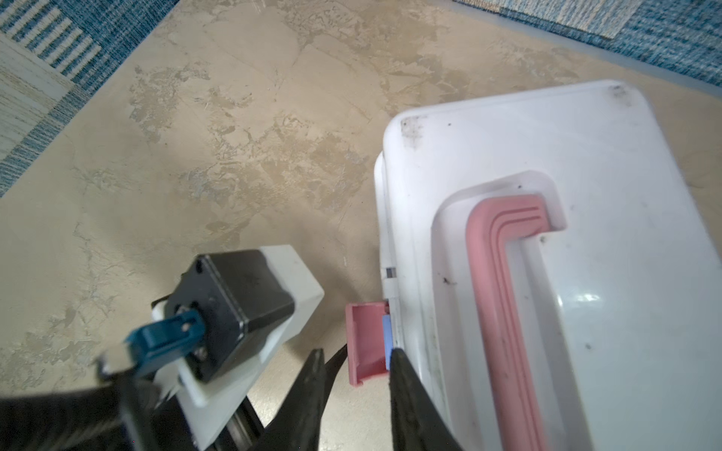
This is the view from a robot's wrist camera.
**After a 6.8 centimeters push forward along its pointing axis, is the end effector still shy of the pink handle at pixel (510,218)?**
no

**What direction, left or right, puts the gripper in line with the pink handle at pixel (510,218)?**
right

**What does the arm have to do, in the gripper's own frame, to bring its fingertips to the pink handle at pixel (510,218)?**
7.2 centimeters to the right, then 3.6 centimeters up, then 4.3 centimeters forward

